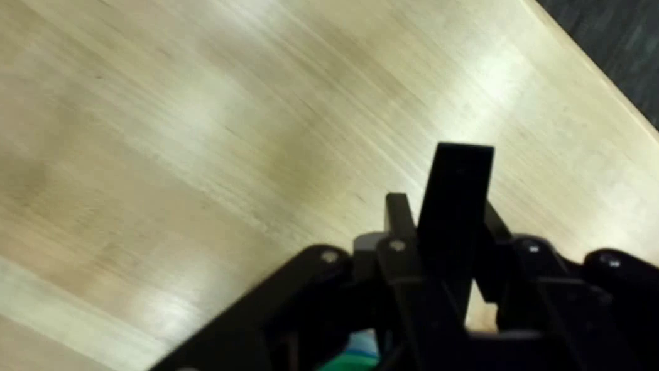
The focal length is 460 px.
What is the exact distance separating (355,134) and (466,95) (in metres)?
0.063

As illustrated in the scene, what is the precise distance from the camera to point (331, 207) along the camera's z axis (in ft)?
0.812

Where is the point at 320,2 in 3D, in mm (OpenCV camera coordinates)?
(-4, -88, 220)

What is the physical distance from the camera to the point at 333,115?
0.770 ft

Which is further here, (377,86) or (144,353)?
(144,353)

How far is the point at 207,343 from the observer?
0.090 metres

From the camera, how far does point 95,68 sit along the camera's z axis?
8.49 inches

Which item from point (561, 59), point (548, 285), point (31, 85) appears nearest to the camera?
point (548, 285)

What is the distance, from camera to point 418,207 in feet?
0.831

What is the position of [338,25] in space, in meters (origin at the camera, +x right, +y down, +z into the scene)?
(0.004, -0.078, 0.224)

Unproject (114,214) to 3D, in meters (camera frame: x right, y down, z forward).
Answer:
(-0.105, 0.014, 0.234)

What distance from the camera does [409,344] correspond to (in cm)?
8.3

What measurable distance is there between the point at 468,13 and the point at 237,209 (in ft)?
0.510

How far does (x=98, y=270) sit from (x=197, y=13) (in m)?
0.136

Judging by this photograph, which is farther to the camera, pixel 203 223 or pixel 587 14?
pixel 587 14

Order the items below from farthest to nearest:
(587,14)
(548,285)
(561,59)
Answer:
(587,14) → (561,59) → (548,285)

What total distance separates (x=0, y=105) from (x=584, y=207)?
308 mm

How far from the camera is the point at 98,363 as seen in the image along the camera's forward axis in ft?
0.829

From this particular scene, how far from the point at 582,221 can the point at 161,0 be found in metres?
0.258

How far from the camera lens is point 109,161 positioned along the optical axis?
0.745ft

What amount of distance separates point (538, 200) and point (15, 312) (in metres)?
0.283

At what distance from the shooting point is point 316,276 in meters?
0.111
